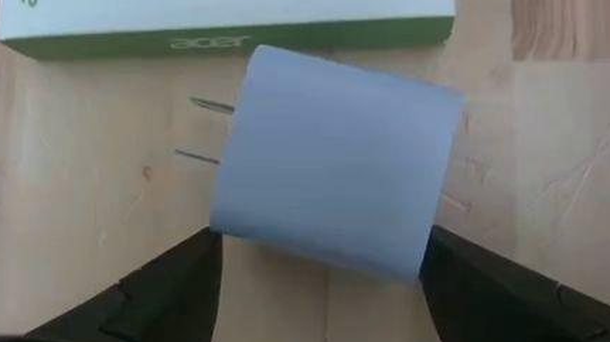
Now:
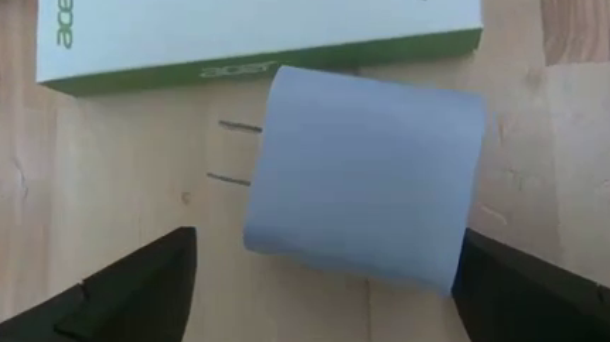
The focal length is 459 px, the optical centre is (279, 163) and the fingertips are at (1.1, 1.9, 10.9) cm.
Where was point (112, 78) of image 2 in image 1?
[78, 42]
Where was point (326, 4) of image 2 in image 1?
out of view
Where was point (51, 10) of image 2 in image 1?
out of view
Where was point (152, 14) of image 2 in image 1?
out of view
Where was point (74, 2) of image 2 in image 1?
out of view
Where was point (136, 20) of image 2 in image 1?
out of view
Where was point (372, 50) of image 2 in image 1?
[346, 31]
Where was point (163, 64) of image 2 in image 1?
[133, 30]
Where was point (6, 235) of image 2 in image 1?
out of view
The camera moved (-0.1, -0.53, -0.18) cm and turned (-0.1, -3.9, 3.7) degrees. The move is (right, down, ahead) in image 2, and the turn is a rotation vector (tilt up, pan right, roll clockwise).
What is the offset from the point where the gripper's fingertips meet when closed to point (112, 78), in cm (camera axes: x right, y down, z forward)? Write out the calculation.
In image 1: (78, 42)
Lens distortion: small
Without the rotation = (78, 42) rotated by (0.1, 3.9, -3.7) degrees = (107, 56)
Disparity in y = 56 − 78 = -22 px
Pixels from centre = 56 − 163 = -107 px
Depth = (focal length × move down − pixels from centre × move ahead) / disparity = (459 × (-0.53) − (-107) × (-0.18)) / (-22) = (-243.27 − 19.26) / (-22) = -262.53 / (-22) = 11.9 cm
Right of the camera = (x − centre x) × depth / focal length = (112 − 279) × 11.9 / 459 = -4.3 cm
Down from the camera = (y − centre y) × depth / focal length = (78 − 163) × 11.9 / 459 = -2.2 cm
Offset = (right, down, depth) − fingertips = (-4.3, -2.2, 11.9) − (1.1, 1.9, 10.9) = (-5.4, -4.1, 1.0) cm
Is that point where the fingertips would close? no
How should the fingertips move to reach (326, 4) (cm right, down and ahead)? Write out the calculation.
In image 1: out of view, so can't triangulate
Estimated depth ≈ 10.4 cm
Right of the camera = (x − centre x) × depth / focal length = (326 − 279) × 10.4 / 459 = 1.1 cm
Down from the camera = (y − centre y) × depth / focal length = (4 − 163) × 10.4 / 459 = -3.6 cm
Offset = (right, down, depth) − fingertips = (1.1, -3.6, 10.4) − (1.1, 1.9, 10.9) = (0.0, -5.5, -0.5) cm
Is that point where the fingertips would close? no
